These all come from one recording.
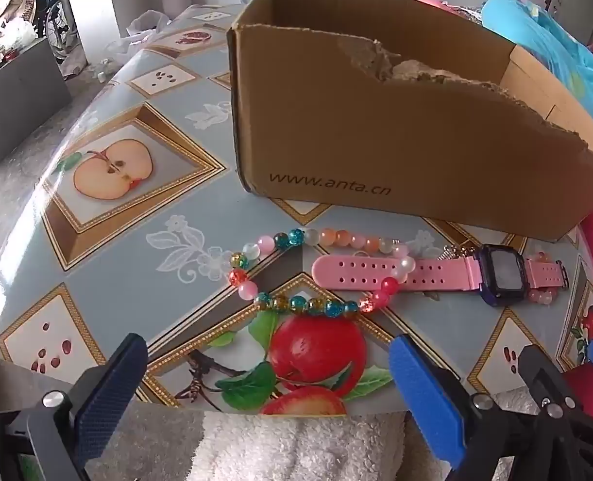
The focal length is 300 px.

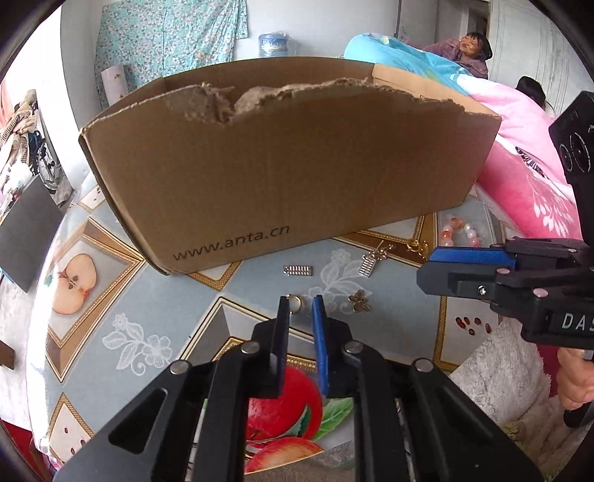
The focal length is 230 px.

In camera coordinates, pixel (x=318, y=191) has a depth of 13 centimetres.
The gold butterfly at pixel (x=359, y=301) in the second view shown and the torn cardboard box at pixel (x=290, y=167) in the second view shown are 9 centimetres apart.
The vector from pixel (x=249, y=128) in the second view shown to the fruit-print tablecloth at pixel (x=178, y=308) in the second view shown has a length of 12 centimetres.
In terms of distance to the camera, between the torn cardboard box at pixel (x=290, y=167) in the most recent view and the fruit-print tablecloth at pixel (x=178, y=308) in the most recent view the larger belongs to the fruit-print tablecloth.
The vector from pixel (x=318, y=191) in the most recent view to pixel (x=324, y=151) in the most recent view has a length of 3 centimetres.
